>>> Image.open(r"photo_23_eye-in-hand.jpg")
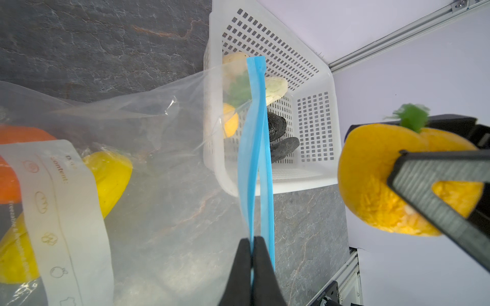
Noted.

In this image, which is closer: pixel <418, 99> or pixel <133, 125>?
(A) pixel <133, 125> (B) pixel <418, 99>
(A) pixel <133, 125>
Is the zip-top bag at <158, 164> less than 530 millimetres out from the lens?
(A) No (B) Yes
(B) Yes
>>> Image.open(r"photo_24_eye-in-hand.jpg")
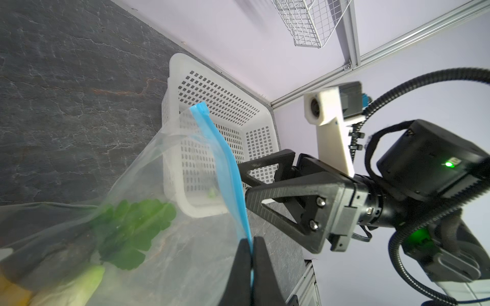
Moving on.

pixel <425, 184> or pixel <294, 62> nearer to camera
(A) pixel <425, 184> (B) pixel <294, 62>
(A) pixel <425, 184>
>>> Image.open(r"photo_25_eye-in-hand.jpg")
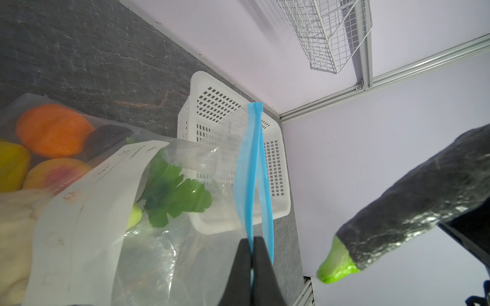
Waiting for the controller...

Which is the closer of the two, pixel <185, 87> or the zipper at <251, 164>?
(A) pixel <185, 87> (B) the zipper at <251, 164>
(B) the zipper at <251, 164>
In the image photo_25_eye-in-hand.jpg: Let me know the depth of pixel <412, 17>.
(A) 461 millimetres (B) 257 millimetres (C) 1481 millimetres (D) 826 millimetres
(A) 461 millimetres
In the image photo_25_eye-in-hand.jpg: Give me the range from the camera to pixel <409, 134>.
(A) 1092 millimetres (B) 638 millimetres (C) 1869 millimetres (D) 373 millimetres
(B) 638 millimetres
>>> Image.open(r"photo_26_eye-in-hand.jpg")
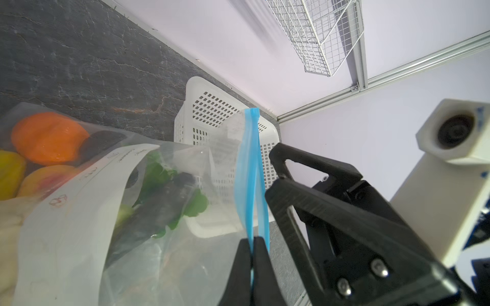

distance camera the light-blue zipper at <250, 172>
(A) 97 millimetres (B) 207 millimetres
(A) 97 millimetres
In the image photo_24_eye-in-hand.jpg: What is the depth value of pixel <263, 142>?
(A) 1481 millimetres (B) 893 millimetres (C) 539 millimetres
(C) 539 millimetres
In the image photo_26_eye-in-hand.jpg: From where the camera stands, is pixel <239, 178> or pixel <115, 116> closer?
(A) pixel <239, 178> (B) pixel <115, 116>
(A) pixel <239, 178>
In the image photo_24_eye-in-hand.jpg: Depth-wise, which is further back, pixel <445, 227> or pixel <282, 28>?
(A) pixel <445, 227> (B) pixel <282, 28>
(B) pixel <282, 28>
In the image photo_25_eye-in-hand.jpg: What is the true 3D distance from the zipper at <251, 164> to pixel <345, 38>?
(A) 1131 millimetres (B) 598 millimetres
(B) 598 millimetres
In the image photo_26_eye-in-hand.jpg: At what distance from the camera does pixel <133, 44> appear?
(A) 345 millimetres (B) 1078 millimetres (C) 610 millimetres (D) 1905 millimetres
(A) 345 millimetres
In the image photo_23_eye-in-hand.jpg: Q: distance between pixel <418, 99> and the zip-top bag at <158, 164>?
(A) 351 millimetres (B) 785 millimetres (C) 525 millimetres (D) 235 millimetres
(B) 785 millimetres
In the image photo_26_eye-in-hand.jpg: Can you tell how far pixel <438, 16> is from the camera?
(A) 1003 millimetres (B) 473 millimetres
(B) 473 millimetres
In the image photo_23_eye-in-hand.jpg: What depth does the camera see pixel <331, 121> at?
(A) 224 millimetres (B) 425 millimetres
(B) 425 millimetres
